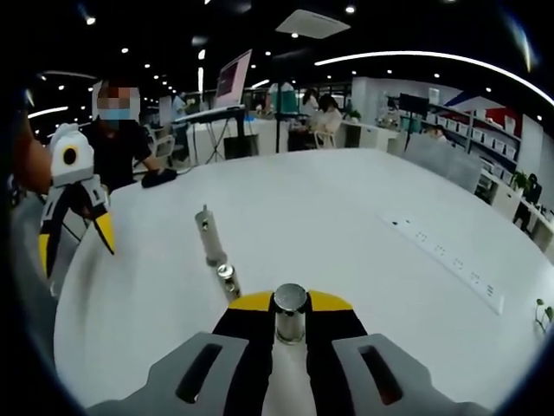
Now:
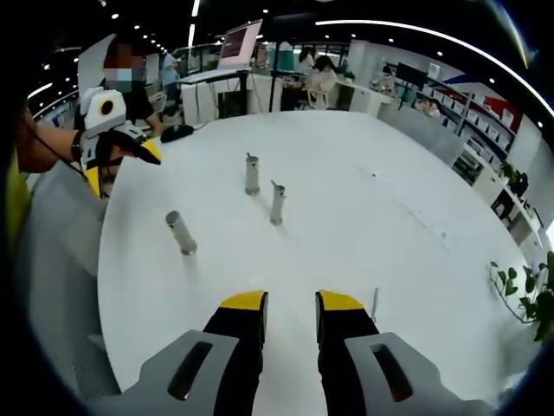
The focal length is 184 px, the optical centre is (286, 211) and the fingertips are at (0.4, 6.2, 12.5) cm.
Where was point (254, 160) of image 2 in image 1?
[206, 217]
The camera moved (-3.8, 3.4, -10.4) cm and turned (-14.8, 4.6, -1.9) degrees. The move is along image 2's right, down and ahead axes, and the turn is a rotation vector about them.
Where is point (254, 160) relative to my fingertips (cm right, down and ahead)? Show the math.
In image 1: (206, 217)
Lens distortion: small
With the camera's turn undone = (206, 217) rotated by (14.8, -4.6, 1.9) degrees = (186, 165)
Disparity in x = 186 - 254 = -68 px
Pixels from centre = 186 - 286 = -100 px
Depth = (focal length · move right - pixels from centre · move ahead) / disparity = (184 · (-3.8) - (-100) · (-10.4)) / (-68) = (-699.2 - 1040) / (-68) = -1739.2 / (-68) = 25.6 cm
Right of the camera ≈ -4.5 cm
Down from the camera ≈ -7.4 cm
Offset = (right, down, depth) - fingertips = (-4.5, -7.4, 25.6) - (0.4, 6.2, 12.5) = (-4.9, -13.6, 13.1) cm
Between the fingers? no
